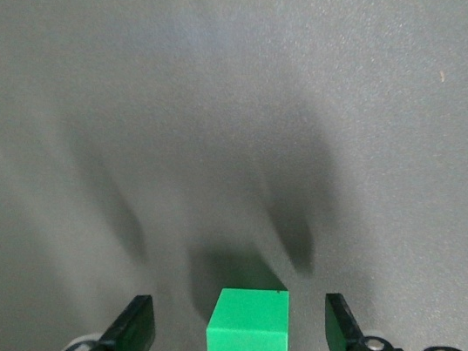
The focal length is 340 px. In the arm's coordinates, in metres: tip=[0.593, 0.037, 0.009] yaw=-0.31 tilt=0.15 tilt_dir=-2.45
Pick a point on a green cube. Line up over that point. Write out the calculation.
Green cube: pixel (248, 342)
Spot straight below the gripper: (240, 320)
Error right in the image ~ 0.007 m
Error up in the image ~ 0.004 m
Image right, in the arm's axes = (cos(yaw), sin(yaw)) = (cos(-0.31), sin(-0.31)) = (0.952, -0.305)
Image up, in the arm's axes = (-sin(yaw), cos(yaw)) = (0.305, 0.952)
Move = error right * image right + error up * image up = 0.007 * (0.952, -0.305) + 0.004 * (0.305, 0.952) = (0.008, 0.002) m
New position = tip + move = (0.593, 0.037) + (0.008, 0.002) = (0.601, 0.039) m
Length of the move = sqrt(0.008**2 + 0.002**2) = 0.008 m
Lined up already (within 0.02 m)? 0.008 < 0.02, so yes
